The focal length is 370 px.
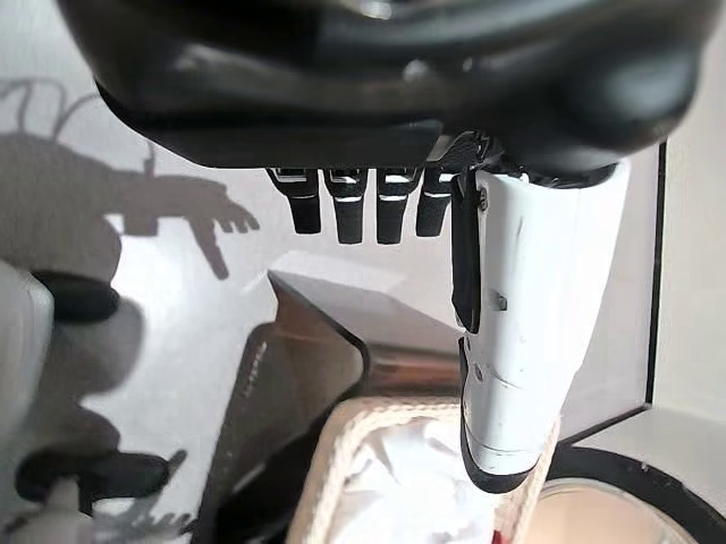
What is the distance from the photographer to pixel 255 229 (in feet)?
2.023

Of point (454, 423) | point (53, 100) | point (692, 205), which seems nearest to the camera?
point (454, 423)

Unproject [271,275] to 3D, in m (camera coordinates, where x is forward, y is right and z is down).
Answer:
(0.626, -0.178, 0.016)

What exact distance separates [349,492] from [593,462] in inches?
19.42

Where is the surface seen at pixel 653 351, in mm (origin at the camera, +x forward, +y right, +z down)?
(1486, 1127, 347)

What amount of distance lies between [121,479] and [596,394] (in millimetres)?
1397

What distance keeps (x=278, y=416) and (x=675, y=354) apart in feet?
5.089

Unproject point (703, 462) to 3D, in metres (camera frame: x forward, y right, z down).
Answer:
(1.072, 0.965, 0.579)

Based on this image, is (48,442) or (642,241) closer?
(48,442)

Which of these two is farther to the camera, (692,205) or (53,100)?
(692,205)

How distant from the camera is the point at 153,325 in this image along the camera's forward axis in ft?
1.772

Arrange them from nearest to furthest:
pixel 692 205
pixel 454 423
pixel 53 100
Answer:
pixel 454 423 → pixel 53 100 → pixel 692 205

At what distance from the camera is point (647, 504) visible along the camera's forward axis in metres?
0.518

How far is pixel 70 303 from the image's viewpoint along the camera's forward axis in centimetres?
48.5

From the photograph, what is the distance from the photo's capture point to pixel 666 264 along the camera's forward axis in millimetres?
1413

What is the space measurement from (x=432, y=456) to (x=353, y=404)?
0.078 meters

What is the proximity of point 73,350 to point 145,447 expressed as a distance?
17.7 centimetres

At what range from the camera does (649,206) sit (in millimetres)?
1358

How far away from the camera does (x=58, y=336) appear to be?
479 millimetres

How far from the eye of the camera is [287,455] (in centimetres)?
41.6

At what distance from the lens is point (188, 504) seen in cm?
58.7

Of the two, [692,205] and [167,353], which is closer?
[167,353]

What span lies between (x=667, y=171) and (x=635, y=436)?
37.96 inches
